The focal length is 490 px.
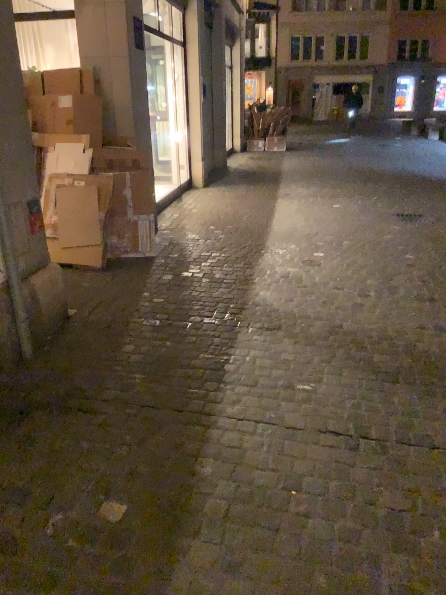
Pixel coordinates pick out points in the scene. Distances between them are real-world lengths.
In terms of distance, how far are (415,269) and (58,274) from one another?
2986 millimetres

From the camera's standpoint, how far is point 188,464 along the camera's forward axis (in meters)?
2.02

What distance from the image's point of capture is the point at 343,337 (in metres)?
3.12

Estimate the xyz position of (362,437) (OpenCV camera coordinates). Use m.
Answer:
(0.62, 0.65, 2.19)

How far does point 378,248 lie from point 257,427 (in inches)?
126

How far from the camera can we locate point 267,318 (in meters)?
3.37

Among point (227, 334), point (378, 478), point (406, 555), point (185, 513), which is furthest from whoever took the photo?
point (227, 334)

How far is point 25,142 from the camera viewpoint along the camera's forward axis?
2834 mm

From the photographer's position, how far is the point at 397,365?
9.16ft

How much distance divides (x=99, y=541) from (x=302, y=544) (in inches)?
26.6

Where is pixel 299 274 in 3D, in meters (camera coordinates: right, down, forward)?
(0.66, -0.14, 4.22)

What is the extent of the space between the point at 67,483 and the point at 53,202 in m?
3.12

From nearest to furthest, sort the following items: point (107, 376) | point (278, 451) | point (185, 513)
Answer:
point (185, 513) → point (278, 451) → point (107, 376)

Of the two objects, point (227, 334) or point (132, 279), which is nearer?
point (227, 334)

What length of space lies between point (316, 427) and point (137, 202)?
10.6 ft

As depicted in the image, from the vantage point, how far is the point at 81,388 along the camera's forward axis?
8.40ft

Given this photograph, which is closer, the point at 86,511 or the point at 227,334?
the point at 86,511

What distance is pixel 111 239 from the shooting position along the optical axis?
4727mm

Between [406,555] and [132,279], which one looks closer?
[406,555]

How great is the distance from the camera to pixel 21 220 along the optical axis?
2826mm

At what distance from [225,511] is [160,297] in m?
2.15

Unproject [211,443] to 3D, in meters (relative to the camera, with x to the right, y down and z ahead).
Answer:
(-0.05, 0.66, 2.14)

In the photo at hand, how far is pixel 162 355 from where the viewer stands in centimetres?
289
